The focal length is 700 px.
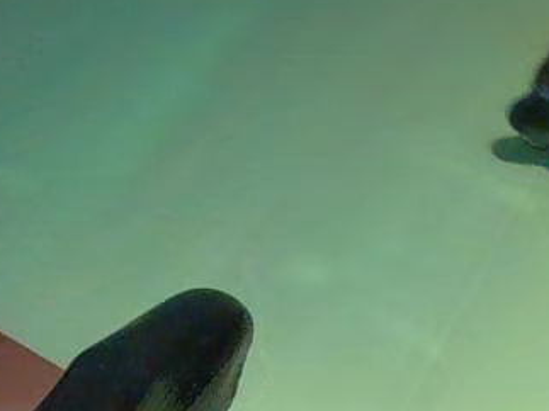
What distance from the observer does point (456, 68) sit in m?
0.408

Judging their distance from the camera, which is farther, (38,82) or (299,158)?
(38,82)

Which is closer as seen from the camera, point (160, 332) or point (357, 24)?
point (160, 332)

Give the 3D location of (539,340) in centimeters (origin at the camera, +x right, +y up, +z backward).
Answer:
(11.9, -6.0, -29.2)

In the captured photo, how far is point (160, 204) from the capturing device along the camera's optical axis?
39.2 centimetres

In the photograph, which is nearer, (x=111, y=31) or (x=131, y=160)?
(x=131, y=160)

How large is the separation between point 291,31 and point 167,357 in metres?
0.402

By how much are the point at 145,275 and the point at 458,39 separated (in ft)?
0.765

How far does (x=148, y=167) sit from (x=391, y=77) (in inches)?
5.96

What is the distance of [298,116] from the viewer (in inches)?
16.19

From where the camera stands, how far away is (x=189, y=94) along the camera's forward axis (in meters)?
0.442

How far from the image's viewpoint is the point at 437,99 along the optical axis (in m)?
0.396

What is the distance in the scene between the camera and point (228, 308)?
0.099 m

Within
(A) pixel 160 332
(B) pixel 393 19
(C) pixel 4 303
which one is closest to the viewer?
(A) pixel 160 332

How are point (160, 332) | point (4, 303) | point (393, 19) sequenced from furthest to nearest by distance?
point (393, 19)
point (4, 303)
point (160, 332)

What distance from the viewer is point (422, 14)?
0.444m

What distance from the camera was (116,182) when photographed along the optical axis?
41.0cm

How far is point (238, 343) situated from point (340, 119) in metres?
0.316

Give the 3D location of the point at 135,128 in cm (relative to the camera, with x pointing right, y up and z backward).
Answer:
(-8.1, 4.5, -43.4)

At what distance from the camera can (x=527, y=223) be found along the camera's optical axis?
0.332 m

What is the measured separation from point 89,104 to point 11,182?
6.8 centimetres

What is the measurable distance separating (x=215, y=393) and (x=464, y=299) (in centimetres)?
24.5

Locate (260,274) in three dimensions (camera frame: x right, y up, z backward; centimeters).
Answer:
(-0.7, -3.5, -34.9)
